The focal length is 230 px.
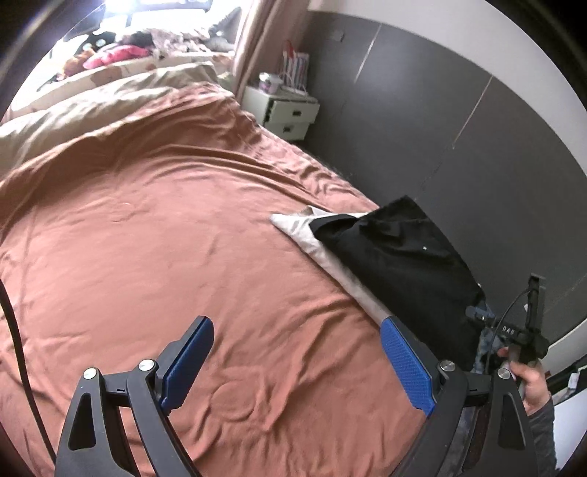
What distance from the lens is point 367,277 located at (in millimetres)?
333

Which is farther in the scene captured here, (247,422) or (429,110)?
(429,110)

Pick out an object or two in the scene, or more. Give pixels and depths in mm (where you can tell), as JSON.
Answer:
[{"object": "black cable", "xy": [18, 349]}, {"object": "pale cloth", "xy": [294, 224], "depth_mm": 427}]

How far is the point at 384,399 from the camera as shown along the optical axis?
28.1 centimetres

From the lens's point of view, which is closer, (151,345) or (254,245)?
(151,345)

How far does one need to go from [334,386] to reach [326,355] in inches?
1.91

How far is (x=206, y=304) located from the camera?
0.988 ft

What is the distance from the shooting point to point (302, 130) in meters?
1.411

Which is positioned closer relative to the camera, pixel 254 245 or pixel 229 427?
pixel 229 427

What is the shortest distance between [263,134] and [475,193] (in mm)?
1053

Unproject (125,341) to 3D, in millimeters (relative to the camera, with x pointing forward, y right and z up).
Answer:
(230, -229, -118)

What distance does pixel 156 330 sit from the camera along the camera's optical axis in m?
0.256

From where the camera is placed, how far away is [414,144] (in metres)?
1.017

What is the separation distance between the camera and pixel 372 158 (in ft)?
4.090

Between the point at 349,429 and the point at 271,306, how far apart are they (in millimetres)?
216

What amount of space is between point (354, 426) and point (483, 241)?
1.188 m

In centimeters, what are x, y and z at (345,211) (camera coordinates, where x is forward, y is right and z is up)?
(51.0, 12.0, 10.0)

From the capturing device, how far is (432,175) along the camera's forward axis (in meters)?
1.014
